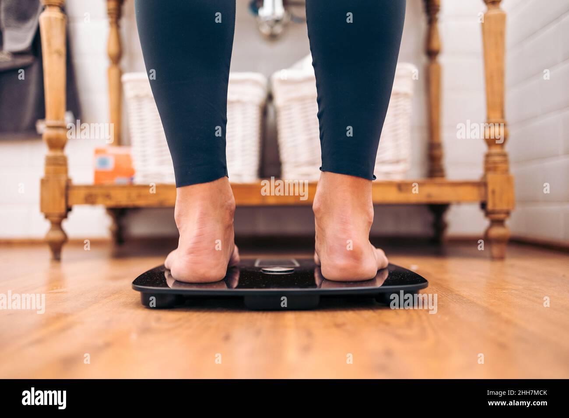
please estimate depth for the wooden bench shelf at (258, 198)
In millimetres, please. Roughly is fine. around 857 millimeters
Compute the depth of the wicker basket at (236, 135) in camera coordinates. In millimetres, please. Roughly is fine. around 916 millimeters
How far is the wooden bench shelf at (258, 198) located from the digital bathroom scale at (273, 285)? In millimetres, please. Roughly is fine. around 324 millimeters
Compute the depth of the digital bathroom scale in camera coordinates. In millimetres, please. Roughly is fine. around 549 millimeters
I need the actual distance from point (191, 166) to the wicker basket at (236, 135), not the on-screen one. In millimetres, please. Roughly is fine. around 383 millimeters
